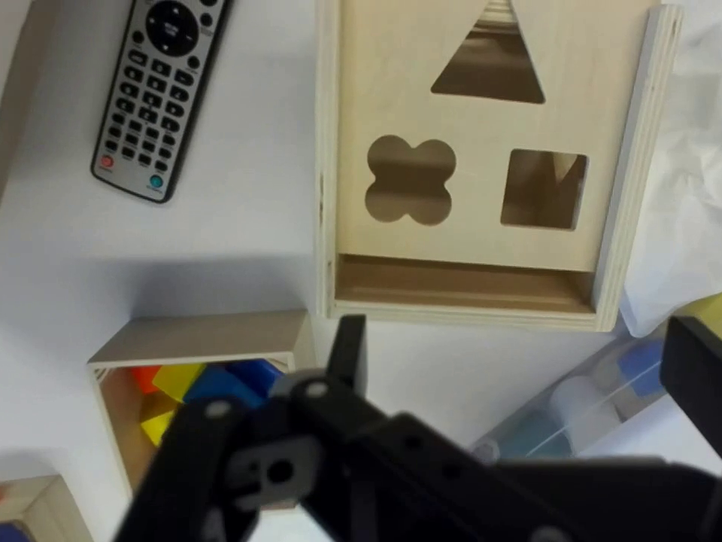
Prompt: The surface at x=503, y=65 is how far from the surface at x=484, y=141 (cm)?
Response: 3.3 centimeters.

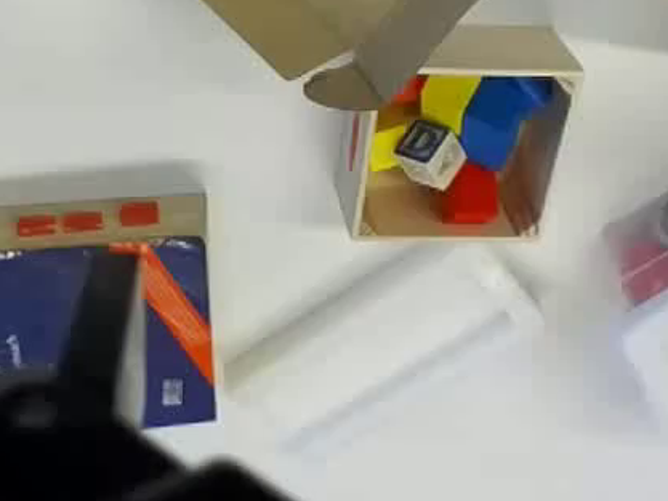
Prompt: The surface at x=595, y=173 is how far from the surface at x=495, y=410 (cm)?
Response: 23.2 centimeters.

